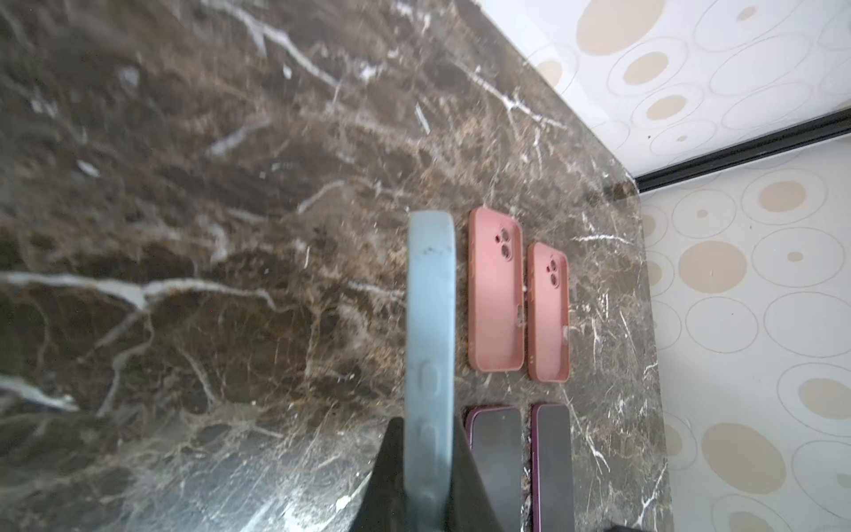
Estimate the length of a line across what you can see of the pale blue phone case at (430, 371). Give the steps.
Physical span ≈ 1.1 cm
Endpoints: (405, 371), (453, 372)
Span in pixels = √((453 − 405)² + (372 − 371)²) = 48 px
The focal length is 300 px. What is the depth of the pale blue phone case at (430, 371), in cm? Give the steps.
Depth = focal length × physical span ÷ span in pixels = 300 × 1.1 ÷ 48 = 6.9 cm
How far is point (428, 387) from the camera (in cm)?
6.6
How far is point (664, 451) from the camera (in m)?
0.554
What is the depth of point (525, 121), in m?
0.398
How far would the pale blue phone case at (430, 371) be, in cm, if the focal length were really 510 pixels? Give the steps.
Depth = focal length × physical span ÷ span in pixels = 510 × 1.1 ÷ 48 = 11.7 cm
